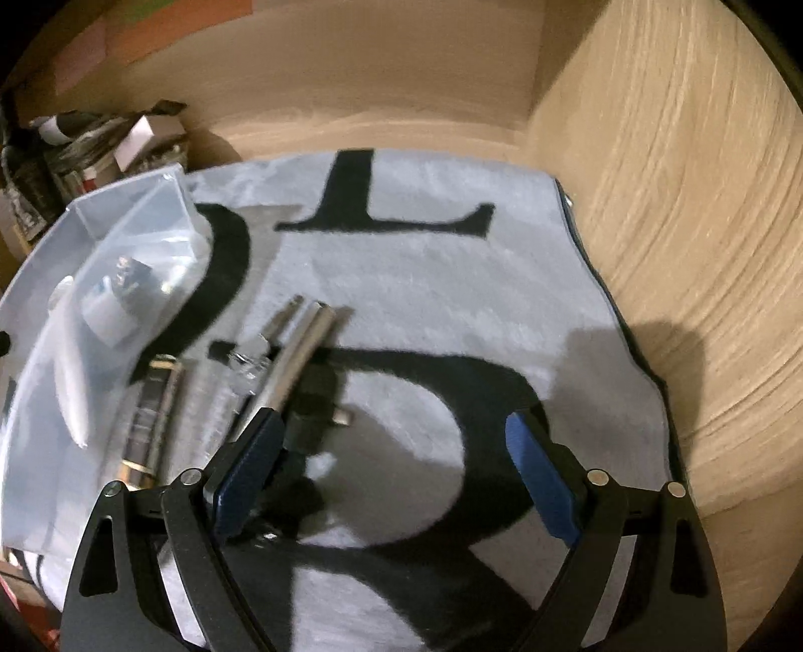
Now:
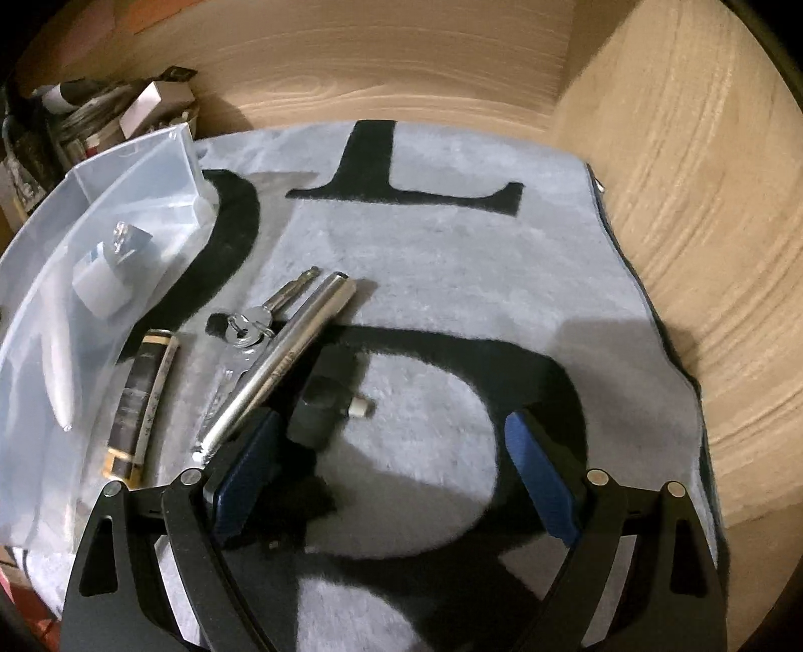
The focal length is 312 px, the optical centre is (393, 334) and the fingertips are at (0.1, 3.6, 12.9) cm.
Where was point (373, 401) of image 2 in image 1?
[353, 412]
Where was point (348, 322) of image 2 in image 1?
[331, 345]
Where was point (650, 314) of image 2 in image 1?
[617, 322]
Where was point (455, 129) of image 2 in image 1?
[431, 154]
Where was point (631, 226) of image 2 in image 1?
[598, 238]
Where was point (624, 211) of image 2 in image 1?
[591, 224]
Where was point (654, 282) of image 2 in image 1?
[620, 290]
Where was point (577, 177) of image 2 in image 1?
[547, 194]
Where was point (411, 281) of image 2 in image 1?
[387, 305]
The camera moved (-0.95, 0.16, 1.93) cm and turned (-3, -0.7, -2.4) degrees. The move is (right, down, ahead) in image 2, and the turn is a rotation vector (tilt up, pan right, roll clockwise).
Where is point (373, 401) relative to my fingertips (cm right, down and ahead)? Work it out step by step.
Same point in image 1: (353, 412)
Lens distortion: small
Corrected for the turn = (353, 412) rotated by (3, 0.7, 2.4) degrees = (354, 393)
Disparity in x = 354 − 373 = -19 px
Pixels from centre = 354 − 393 = -39 px
Depth = (focal length × move right − pixels from centre × move ahead) ÷ disparity = (312 × (-0.95) − (-39) × 1.93) ÷ (-19) = (-296.4 − (-75.27)) ÷ (-19) = -221.13 ÷ (-19) = 11.6 cm
Right of the camera = (x − centre x) × depth ÷ focal length = (373 − 393) × 11.6 ÷ 312 = -0.7 cm
Down from the camera = (y − centre y) × depth ÷ focal length = (401 − 334) × 11.6 ÷ 312 = 2.5 cm
From the fingertips = (right, down, depth) − fingertips = (-0.7, 2.5, 11.6) − (0.1, 3.6, 12.9) = (-0.8, -1.1, -1.3) cm
Between the fingers? maybe
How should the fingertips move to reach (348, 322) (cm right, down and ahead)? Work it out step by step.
Same point in image 1: (331, 345)
Lens distortion: small
Corrected for the turn = (331, 345) rotated by (3, 0.7, 2.4) degrees = (335, 326)
Disparity in x = 335 − 348 = -13 px
Pixels from centre = 335 − 393 = -58 px
Depth = (focal length × move right − pixels from centre × move ahead) ÷ disparity = (312 × (-0.95) − (-58) × 1.93) ÷ (-13) = (-296.4 − (-111.94)) ÷ (-13) = -184.46 ÷ (-13) = 14.2 cm
Right of the camera = (x − centre x) × depth ÷ focal length = (348 − 393) × 14.2 ÷ 312 = -2.0 cm
Down from the camera = (y − centre y) × depth ÷ focal length = (322 − 334) × 14.2 ÷ 312 = -0.5 cm
From the fingertips = (right, down, depth) − fingertips = (-2.0, -0.5, 14.2) − (0.1, 3.6, 12.9) = (-2.1, -4.1, 1.3) cm
Between the fingers? no
